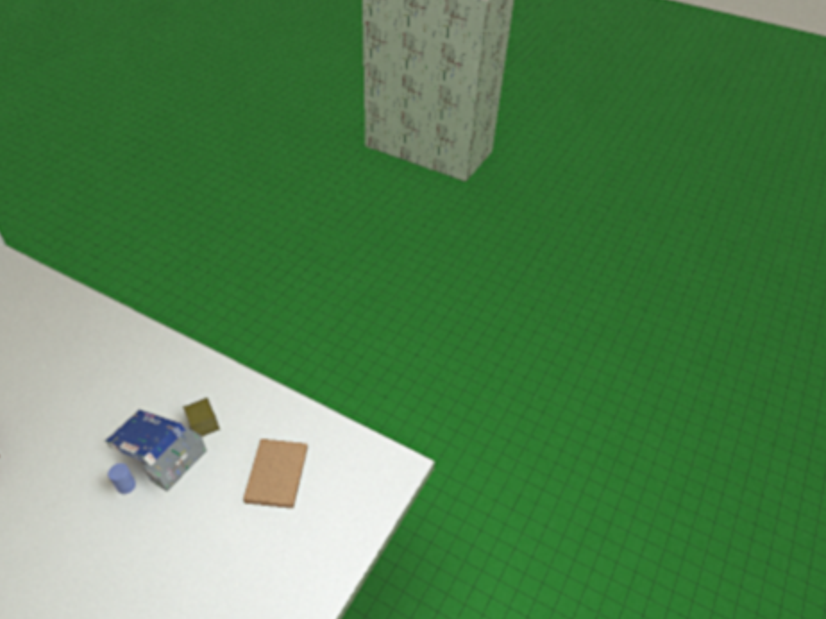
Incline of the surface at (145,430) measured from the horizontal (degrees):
24
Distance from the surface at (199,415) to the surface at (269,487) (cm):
17.3
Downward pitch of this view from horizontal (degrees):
46
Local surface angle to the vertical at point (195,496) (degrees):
90
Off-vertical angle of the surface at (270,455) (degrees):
90
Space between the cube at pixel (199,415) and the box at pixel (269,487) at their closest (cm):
7.7
